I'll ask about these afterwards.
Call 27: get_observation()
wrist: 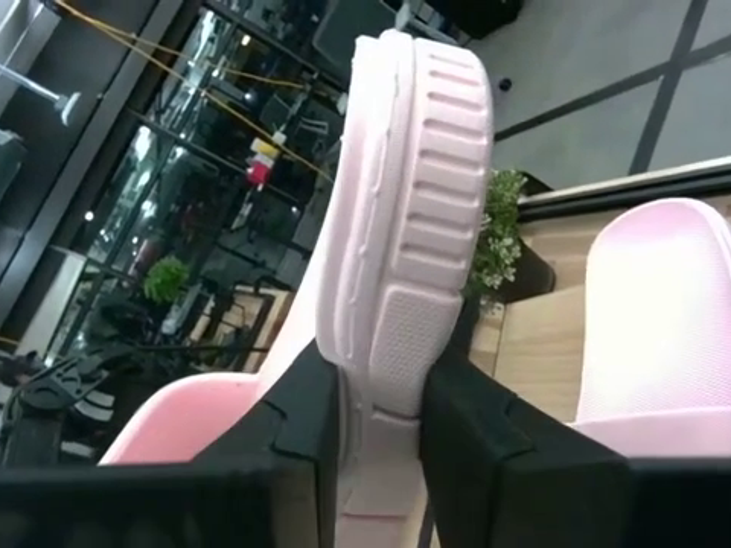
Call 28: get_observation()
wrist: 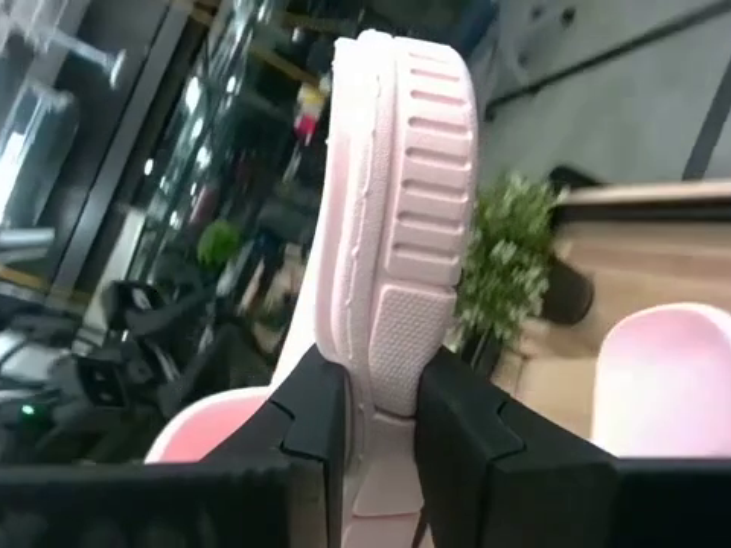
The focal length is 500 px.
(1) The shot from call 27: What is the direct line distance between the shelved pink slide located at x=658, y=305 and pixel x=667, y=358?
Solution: 1.2 in
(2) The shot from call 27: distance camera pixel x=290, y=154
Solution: 172.4 in
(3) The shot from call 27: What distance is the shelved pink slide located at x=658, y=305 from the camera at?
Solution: 10.1 in
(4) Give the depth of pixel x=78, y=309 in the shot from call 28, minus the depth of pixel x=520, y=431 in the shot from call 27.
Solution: 173.2 in
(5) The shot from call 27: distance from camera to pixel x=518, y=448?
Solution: 2.5 in
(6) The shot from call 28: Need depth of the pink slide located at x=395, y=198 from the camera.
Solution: 3.4 in
